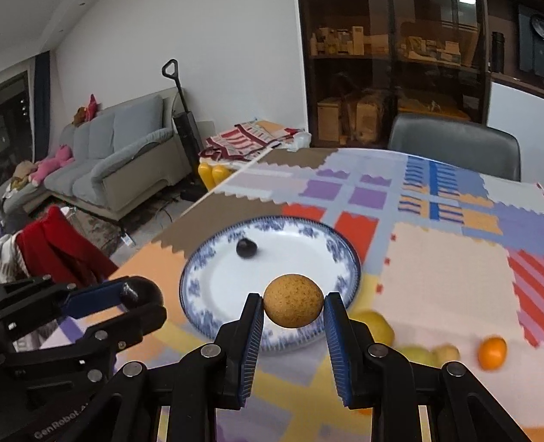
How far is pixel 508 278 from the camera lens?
0.24 m

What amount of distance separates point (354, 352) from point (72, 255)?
0.56 metres

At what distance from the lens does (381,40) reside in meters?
0.91

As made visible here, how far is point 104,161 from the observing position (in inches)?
57.80

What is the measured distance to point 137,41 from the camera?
179.5 cm

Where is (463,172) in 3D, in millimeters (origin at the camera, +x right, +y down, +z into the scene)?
(437, -117, 489)

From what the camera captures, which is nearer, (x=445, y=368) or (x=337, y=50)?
(x=445, y=368)

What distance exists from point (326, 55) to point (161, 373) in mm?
1325

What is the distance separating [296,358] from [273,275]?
11.3 cm

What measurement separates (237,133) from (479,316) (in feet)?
5.05

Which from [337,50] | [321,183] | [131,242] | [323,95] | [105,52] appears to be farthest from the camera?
[105,52]

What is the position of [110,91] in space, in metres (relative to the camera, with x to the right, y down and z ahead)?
(-1.828, -1.446, 2.323)

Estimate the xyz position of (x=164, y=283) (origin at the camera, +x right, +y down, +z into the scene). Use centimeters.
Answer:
(-14.5, 8.2, 32.9)

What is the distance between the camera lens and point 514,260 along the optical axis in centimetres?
26.0

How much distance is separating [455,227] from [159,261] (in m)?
0.46

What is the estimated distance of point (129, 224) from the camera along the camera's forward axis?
1.89 meters

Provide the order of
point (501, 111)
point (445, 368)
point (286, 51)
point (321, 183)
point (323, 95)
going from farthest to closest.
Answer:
point (286, 51) > point (323, 95) > point (501, 111) > point (321, 183) > point (445, 368)

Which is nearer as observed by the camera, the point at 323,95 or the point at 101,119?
the point at 323,95

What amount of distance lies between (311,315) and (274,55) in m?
1.70

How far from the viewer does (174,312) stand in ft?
0.94

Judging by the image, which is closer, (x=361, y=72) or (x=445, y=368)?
(x=445, y=368)

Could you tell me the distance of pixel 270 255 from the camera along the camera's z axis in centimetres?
34.7

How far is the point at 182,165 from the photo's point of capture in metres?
2.11
